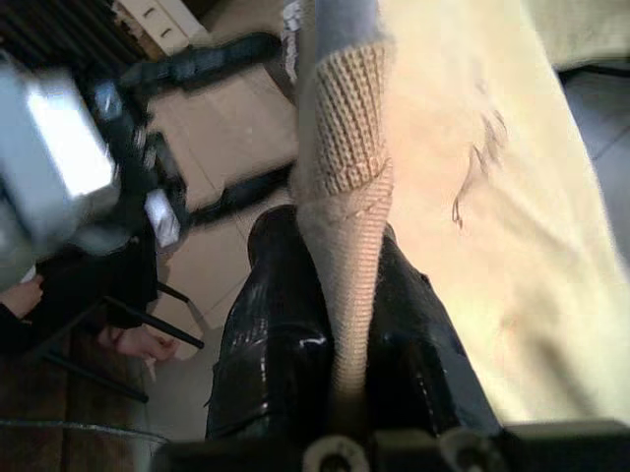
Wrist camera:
> Say which is more distant from the camera: the spot at pixel (132, 99) or the spot at pixel (58, 400).
The spot at pixel (58, 400).
> Tell me which of the spot at pixel (611, 141) and the spot at pixel (237, 202) sits nearer to the lens.
The spot at pixel (237, 202).
> camera to the spot at pixel (60, 110) distance pls
10.0 cm.
> how far away is the spot at pixel (76, 174) from the camera in this shot
9.9 cm.
> Tell me if the spot at pixel (141, 218) is beyond 30 cm from the camera.
No.
> Judging from the image, how far is the spot at pixel (237, 202) from the spot at pixel (132, 99)?
5.9 cm.
